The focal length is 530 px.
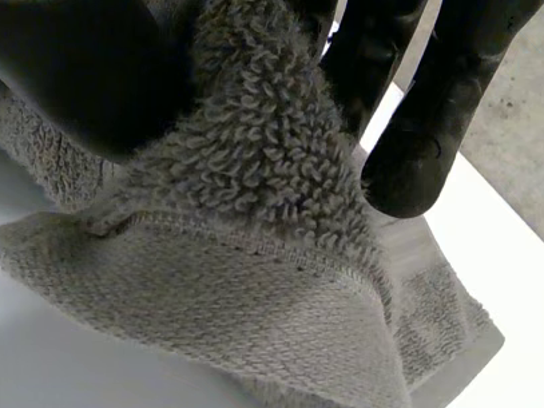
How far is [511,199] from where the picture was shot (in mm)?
653

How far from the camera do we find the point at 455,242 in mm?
467

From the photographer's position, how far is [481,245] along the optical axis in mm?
500

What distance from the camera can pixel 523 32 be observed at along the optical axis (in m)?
0.621

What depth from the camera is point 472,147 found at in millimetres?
668

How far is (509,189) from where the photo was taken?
0.653 meters

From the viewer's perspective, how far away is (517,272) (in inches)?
20.00

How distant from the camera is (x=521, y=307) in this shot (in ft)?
1.486

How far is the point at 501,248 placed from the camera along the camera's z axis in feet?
1.740
